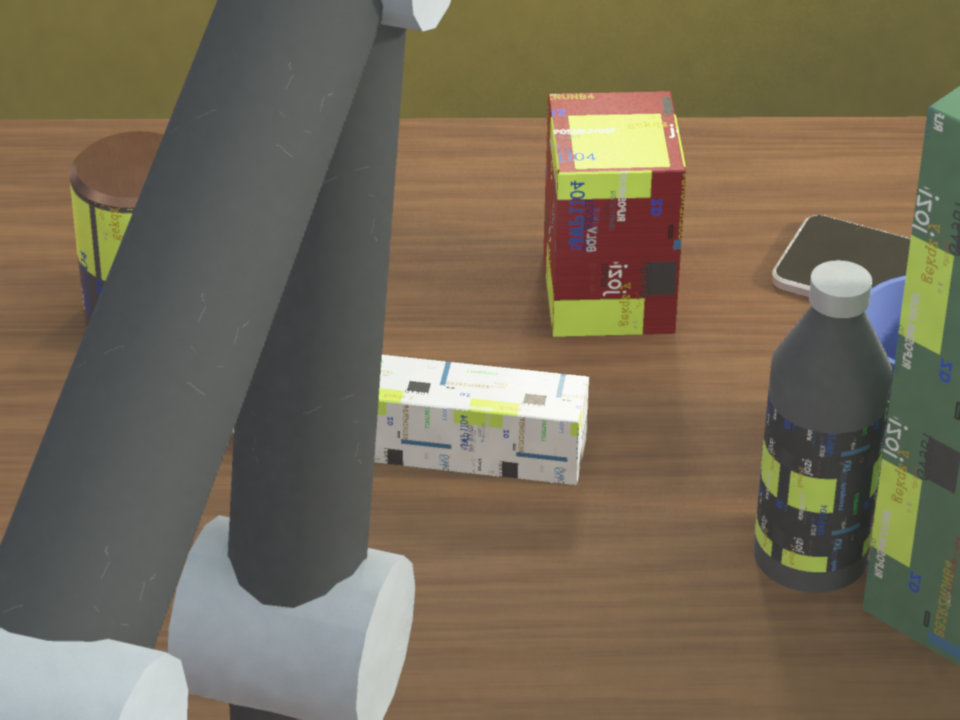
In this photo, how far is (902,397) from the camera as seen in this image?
137.2cm

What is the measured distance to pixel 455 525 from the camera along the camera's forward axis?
151.8 cm

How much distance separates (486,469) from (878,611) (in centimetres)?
23.2

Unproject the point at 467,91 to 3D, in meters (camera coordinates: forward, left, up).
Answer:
(2.194, 0.010, 0.210)

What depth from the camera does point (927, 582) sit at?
4.669 feet

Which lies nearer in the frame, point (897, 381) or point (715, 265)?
point (897, 381)

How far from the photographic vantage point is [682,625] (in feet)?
4.786

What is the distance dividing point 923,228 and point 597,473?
1.008ft

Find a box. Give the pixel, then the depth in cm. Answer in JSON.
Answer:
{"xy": [613, 213], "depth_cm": 159.2}

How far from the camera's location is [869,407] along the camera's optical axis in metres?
1.406

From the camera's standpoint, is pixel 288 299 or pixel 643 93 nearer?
pixel 288 299

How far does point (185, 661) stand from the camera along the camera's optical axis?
1.203m

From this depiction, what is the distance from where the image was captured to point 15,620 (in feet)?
3.008

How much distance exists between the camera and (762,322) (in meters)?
1.659

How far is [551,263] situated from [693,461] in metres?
0.159

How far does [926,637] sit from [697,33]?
82.4 centimetres

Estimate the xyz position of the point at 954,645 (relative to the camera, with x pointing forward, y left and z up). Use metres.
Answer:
(1.431, -0.242, -0.145)

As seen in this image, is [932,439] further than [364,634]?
Yes
